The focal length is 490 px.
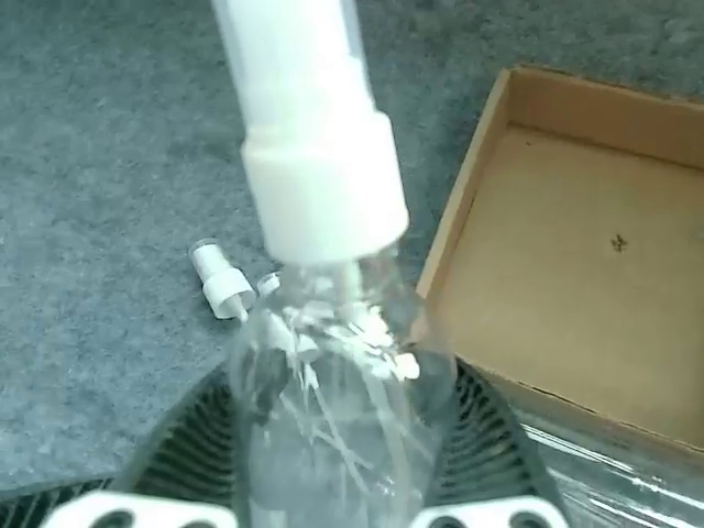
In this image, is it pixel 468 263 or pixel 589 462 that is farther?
pixel 468 263

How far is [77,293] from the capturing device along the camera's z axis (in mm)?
282

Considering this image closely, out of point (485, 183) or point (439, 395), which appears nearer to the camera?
point (439, 395)

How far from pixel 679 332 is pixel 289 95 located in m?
0.233

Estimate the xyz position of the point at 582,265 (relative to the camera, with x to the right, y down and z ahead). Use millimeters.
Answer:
(110, 1, 250)

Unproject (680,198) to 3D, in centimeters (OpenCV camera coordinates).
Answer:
(16.3, -3.4, 25.6)

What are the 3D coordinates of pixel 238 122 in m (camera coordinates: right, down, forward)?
(-0.080, -0.090, 0.315)

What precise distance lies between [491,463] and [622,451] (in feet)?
0.478

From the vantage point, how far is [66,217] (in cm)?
30.4

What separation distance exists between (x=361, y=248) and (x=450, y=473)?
1.66 inches

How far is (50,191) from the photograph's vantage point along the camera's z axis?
1.026 feet

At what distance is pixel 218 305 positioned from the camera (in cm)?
24.7

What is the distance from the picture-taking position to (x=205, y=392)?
101mm

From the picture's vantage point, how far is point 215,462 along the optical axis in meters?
0.087

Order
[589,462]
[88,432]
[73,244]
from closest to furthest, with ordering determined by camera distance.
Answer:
[589,462] → [88,432] → [73,244]

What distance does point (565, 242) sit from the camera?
0.255m

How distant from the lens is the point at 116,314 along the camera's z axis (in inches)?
10.77

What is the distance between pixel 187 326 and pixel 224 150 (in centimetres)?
11.3

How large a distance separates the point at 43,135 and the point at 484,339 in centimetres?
31.2

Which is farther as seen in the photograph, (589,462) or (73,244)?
(73,244)

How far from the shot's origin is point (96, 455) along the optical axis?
245 millimetres

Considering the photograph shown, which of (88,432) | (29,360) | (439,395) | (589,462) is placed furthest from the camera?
(29,360)

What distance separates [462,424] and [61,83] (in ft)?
1.243
